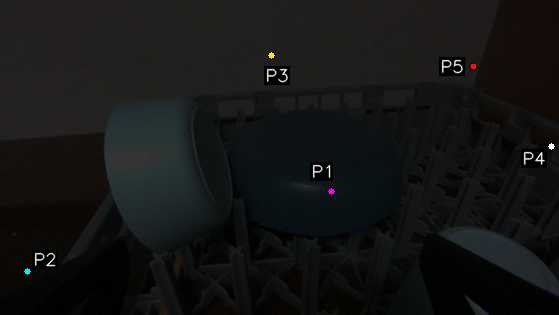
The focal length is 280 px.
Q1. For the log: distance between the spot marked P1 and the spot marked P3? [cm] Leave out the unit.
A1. 39.9

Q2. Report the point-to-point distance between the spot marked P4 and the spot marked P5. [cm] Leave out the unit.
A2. 35.8

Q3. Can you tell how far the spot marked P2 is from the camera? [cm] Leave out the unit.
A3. 29.0

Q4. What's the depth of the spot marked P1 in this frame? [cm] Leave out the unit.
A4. 24.1

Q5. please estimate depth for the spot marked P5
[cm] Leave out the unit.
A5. 62.8

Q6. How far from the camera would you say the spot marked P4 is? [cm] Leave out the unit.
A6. 34.3

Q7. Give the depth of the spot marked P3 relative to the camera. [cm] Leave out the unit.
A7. 56.2

